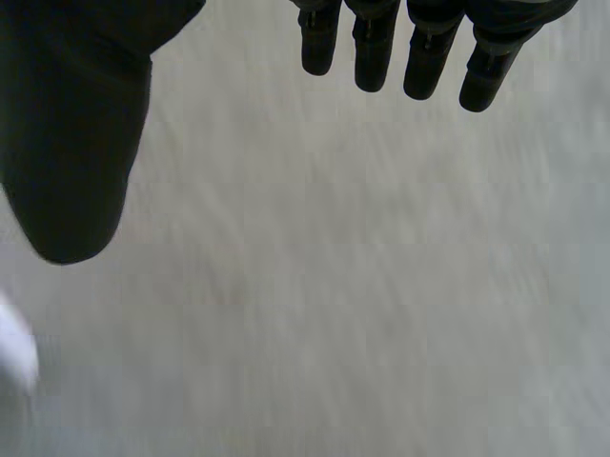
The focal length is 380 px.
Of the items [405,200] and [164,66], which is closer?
[164,66]

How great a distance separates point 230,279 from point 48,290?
0.826 ft

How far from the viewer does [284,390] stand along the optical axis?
2.051ft

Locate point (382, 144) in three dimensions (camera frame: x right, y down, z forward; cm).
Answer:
(12.9, -13.0, 60.0)

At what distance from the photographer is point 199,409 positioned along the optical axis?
59.6 centimetres

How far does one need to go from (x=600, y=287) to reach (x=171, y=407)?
0.84 metres

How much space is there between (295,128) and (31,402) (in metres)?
0.55

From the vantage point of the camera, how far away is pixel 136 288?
547 mm

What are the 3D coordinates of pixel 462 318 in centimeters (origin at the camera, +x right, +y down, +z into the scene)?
(29.5, 17.1, 68.5)

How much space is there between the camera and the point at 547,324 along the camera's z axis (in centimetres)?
73.2

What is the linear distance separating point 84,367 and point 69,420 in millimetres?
85

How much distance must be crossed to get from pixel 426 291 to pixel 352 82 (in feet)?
1.23

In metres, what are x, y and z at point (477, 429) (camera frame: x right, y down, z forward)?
(0.347, 0.403, 0.732)

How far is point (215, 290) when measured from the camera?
574mm

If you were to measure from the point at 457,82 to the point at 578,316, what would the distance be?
53.3 centimetres

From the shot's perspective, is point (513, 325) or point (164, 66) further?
point (513, 325)

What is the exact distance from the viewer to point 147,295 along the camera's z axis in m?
0.55

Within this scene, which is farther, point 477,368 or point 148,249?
point 477,368

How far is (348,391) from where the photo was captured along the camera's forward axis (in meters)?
0.65

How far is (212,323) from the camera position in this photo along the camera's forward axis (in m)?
0.58

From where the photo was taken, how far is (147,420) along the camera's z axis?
579mm
